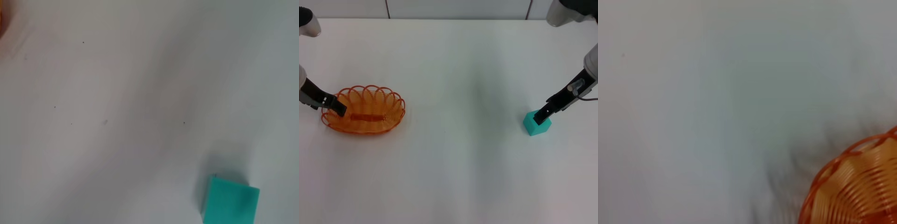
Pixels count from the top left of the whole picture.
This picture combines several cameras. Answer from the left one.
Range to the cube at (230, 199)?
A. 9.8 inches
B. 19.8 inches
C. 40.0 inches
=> A. 9.8 inches
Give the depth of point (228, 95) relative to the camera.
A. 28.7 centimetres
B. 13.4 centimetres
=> A. 28.7 centimetres
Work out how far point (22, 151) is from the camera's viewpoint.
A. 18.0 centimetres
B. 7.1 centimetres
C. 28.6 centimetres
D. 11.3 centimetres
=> C. 28.6 centimetres
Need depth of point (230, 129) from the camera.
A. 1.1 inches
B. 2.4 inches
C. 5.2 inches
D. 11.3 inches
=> D. 11.3 inches
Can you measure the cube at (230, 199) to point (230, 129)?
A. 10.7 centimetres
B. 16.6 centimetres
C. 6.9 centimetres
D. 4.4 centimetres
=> C. 6.9 centimetres
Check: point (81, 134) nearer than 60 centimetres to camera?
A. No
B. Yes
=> B. Yes
